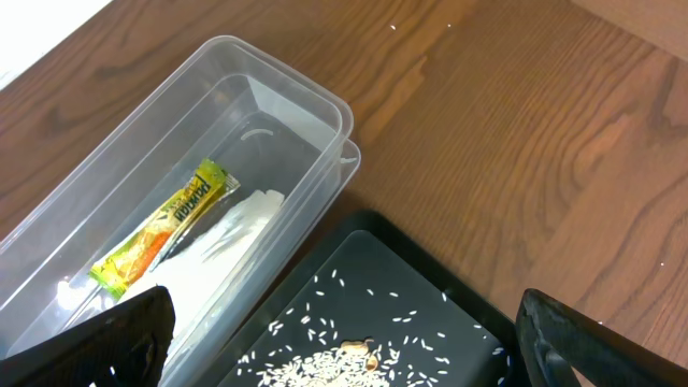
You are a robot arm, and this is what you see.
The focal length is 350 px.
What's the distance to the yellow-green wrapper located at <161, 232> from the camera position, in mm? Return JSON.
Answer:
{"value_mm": 290}
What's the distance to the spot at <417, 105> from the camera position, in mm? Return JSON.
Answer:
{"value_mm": 350}
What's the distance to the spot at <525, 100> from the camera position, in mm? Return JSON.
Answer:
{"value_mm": 346}
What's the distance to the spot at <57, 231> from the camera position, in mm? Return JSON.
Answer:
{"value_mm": 243}
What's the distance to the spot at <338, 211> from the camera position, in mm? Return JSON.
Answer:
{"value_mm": 319}
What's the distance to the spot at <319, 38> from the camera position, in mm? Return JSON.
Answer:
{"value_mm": 381}
